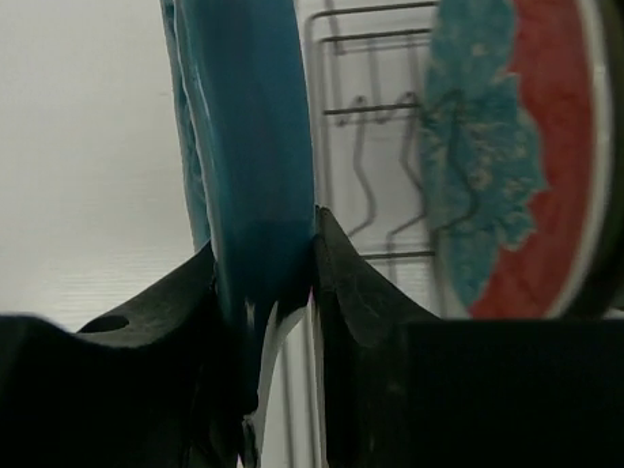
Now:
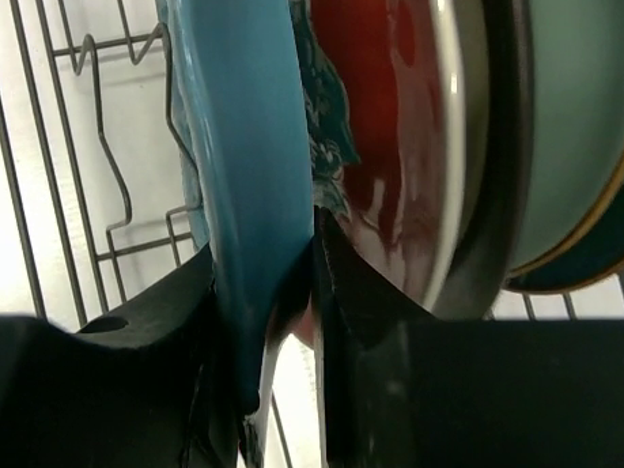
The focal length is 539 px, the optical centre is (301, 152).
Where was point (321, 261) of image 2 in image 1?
on the gripper
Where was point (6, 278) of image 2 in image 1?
hidden
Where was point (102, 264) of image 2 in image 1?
hidden
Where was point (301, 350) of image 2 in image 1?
hidden
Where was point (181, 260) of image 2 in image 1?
[391, 276]
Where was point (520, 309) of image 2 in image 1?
out of view
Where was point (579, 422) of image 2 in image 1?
on the gripper
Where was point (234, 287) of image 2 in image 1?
on the gripper
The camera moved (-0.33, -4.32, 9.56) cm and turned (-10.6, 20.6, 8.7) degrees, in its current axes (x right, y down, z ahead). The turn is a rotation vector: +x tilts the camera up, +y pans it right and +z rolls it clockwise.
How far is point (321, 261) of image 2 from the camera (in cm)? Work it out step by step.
Same point in image 1: it moves with the camera, so can't triangulate
Depth by eye ≈ 10.3 cm
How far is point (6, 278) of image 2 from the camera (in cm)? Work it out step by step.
Same point in image 1: hidden, so can't triangulate
Depth by eye ≈ 27.8 cm
